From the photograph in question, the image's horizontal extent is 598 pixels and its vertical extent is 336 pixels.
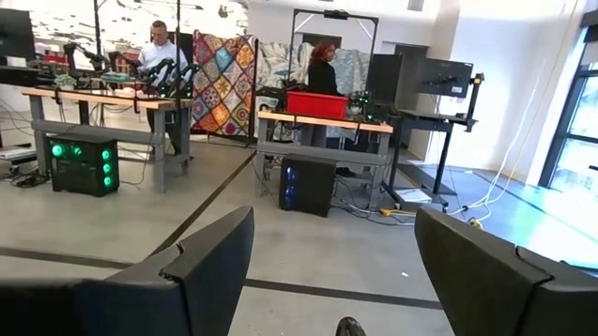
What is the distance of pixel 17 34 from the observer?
2903 mm

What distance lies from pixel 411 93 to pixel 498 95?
115.50 inches

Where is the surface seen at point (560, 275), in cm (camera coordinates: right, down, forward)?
(5.4, 2.2, 6.1)

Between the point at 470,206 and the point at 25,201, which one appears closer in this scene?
the point at 25,201

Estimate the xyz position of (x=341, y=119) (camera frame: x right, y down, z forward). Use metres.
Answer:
(0.387, -0.442, 2.788)

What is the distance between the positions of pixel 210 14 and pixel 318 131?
3.506 m

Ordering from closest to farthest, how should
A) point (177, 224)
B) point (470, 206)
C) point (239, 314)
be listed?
point (239, 314)
point (177, 224)
point (470, 206)

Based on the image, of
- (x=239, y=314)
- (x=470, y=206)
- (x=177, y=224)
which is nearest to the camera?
(x=239, y=314)

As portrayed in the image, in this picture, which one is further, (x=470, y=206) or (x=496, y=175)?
(x=496, y=175)

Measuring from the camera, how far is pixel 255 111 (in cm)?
523.1

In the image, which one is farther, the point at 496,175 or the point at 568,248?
the point at 496,175

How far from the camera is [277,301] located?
1.632 metres

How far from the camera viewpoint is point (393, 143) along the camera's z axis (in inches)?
126.76

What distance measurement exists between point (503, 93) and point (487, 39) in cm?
90.2

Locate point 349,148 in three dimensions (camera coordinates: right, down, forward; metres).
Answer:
(0.506, -0.192, 3.040)

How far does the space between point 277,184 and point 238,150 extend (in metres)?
1.863

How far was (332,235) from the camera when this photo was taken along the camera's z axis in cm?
246.9

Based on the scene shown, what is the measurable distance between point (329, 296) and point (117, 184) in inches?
90.78

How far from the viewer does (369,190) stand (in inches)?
129.37

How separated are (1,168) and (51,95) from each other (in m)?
0.943

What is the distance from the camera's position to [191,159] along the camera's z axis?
4.195 m

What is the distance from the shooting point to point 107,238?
206.1 cm

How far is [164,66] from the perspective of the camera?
10.474 ft
